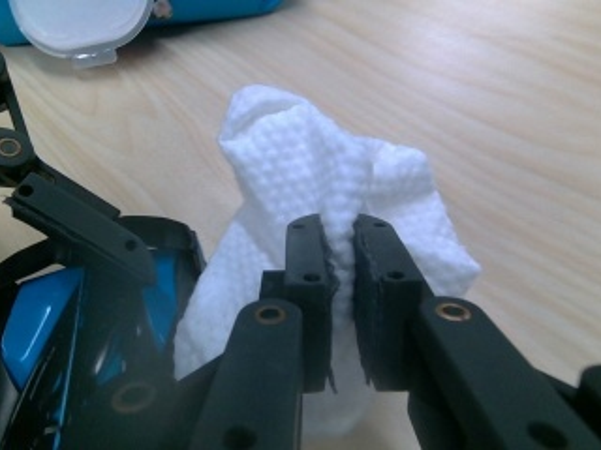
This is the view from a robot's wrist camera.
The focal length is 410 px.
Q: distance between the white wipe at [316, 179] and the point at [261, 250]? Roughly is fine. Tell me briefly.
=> The 3D distance between the white wipe at [316, 179] and the point at [261, 250] comes to 1 inch.
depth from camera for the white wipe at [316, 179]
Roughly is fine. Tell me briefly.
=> The distance between the lens and the white wipe at [316, 179] is 4 inches.
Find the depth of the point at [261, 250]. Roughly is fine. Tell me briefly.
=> The camera sees the point at [261, 250] at a depth of 4 inches.
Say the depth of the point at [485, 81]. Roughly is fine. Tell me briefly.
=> The range from the camera to the point at [485, 81] is 7 inches.
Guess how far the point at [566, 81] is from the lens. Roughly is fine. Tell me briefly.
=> The z-distance from the camera to the point at [566, 81] is 7 inches.
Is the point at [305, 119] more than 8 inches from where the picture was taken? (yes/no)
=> No.
